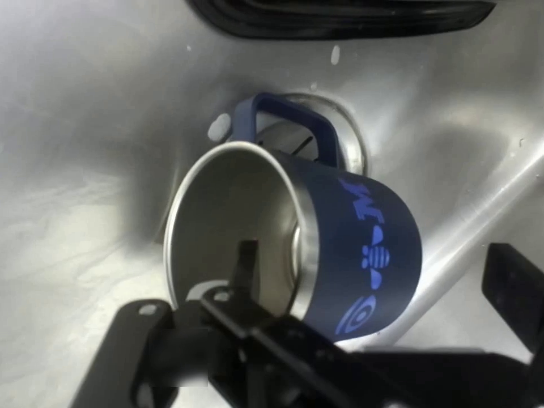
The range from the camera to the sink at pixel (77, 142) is 16.5 centimeters.
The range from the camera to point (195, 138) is 19.5 centimeters.
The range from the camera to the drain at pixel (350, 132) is 24.5 centimeters.
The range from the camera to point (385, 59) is 23.6 centimeters.
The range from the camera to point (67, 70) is 15.2 centimeters.
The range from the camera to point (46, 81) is 15.0 centimeters.
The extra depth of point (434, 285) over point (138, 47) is 15.9 centimeters.
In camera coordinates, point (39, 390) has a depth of 20.4 centimeters.
